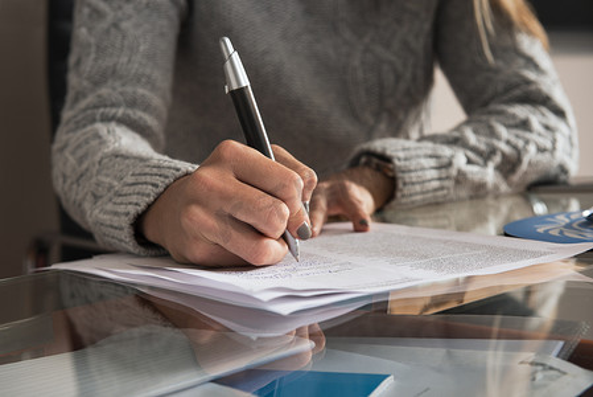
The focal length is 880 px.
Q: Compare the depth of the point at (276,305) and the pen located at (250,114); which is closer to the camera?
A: The point at (276,305)
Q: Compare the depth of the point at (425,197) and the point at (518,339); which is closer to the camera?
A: The point at (518,339)
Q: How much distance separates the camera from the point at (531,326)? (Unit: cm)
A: 38.4 centimetres
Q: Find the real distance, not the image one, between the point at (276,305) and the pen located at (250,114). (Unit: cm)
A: 14.0 centimetres
